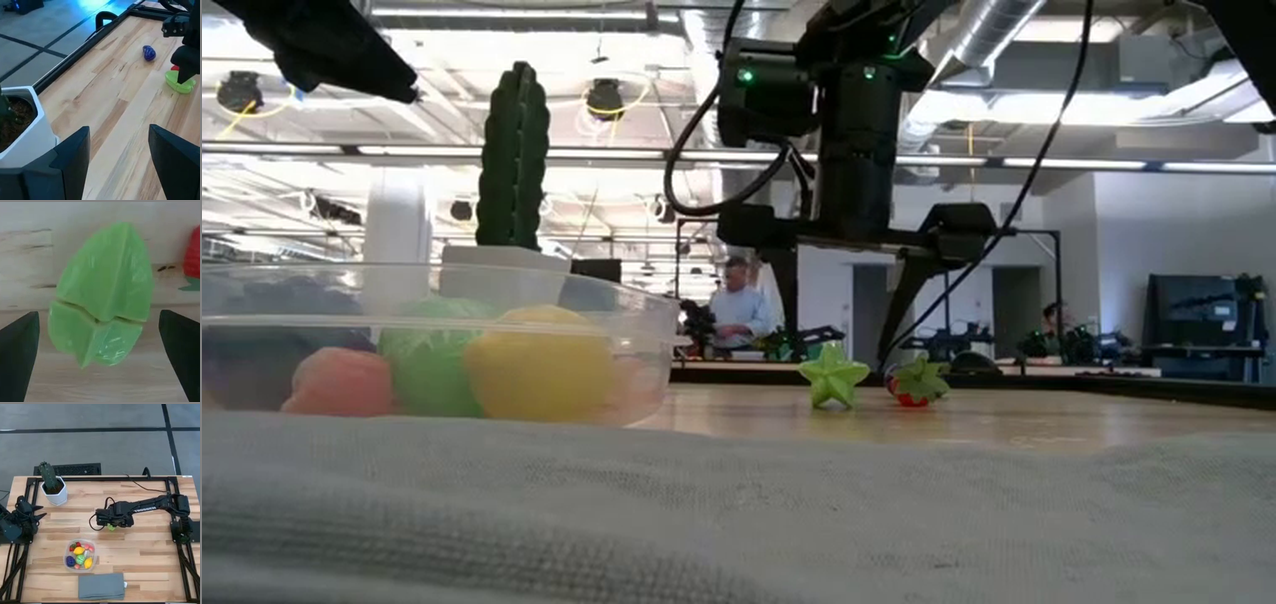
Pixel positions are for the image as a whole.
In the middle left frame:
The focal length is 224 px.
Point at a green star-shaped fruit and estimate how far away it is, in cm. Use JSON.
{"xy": [103, 295], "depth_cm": 10.2}
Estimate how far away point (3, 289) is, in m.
0.15
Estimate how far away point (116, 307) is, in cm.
10.4
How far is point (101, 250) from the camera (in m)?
0.10
